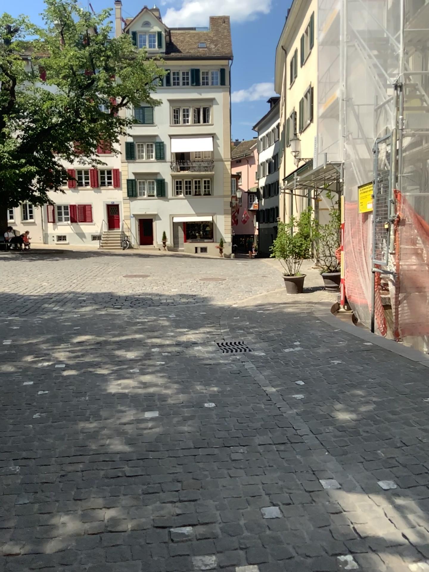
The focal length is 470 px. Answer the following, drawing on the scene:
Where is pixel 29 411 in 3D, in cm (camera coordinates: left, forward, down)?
(144, 368, 98)

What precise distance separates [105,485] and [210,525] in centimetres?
69

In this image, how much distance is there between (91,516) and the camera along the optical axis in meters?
2.34

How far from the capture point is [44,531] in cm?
222

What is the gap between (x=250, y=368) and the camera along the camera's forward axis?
191 inches

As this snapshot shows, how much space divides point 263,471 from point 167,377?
6.30 feet

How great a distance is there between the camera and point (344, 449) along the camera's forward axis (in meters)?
3.07

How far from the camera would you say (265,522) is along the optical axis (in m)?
2.29

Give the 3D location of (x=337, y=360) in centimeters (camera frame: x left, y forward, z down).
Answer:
(-128, 497, 79)

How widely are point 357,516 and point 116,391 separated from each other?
240cm

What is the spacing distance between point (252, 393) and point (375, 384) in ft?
3.60

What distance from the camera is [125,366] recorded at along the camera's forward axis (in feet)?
16.0

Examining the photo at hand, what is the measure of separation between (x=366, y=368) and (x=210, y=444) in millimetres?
2141

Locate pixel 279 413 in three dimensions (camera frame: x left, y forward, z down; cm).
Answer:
(-50, 370, 100)

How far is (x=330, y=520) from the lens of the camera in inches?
91.1

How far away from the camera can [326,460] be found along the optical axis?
2.93 meters

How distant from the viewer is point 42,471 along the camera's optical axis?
9.12 ft
